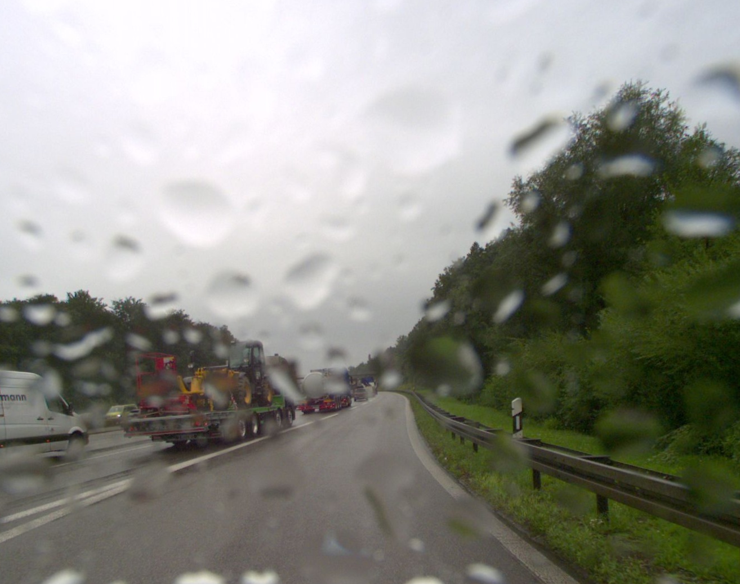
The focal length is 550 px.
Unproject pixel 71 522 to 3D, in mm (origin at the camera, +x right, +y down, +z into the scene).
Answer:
(-3539, 2653, 5757)

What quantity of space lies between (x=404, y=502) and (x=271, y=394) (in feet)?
50.4

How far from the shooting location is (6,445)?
12.6m

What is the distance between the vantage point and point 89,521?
19.0 feet

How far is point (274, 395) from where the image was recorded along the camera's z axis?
23.1 m

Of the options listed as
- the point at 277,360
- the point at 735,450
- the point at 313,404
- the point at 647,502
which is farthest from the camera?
the point at 313,404

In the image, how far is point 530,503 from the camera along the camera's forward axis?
6074 millimetres

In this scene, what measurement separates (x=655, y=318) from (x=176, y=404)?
40.8ft

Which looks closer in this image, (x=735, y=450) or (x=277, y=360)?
(x=735, y=450)

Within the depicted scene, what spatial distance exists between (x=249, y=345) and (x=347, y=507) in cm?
1385

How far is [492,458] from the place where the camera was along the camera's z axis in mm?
10035

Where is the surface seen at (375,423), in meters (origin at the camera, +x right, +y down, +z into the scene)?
(0.16, 5.67, 23.35)

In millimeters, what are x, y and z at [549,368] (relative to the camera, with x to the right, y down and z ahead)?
(7063, 3123, 22541)

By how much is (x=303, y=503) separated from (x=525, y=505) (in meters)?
2.79

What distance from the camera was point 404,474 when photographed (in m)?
9.51

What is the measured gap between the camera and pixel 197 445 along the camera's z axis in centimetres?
1414

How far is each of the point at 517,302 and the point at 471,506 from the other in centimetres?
2520

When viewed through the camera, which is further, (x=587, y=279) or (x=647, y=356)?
(x=587, y=279)

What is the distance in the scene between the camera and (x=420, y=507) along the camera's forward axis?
672cm

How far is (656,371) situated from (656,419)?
261 cm

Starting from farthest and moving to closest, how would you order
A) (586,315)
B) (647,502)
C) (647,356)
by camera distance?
(586,315), (647,356), (647,502)

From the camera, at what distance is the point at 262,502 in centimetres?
683

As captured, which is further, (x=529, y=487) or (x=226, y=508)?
(x=529, y=487)
